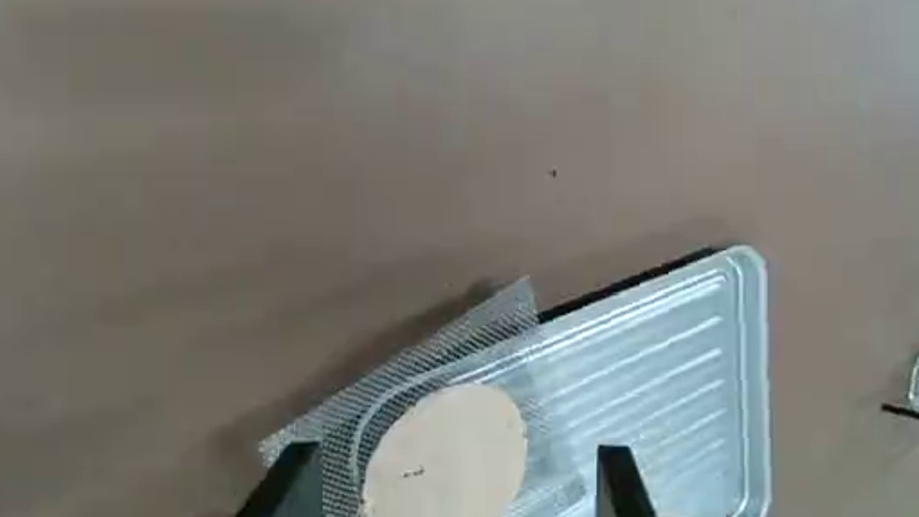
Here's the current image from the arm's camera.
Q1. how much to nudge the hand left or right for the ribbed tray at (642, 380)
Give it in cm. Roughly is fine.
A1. 8 cm to the right to line up with the ribbed tray at (642, 380).

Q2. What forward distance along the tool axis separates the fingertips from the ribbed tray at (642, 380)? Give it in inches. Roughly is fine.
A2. Approximately 8 in.

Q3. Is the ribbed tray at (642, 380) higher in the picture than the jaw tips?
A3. Yes.

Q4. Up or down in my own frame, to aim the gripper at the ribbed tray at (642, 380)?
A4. In the gripper's frame, the vertical direction toward the ribbed tray at (642, 380) is down.

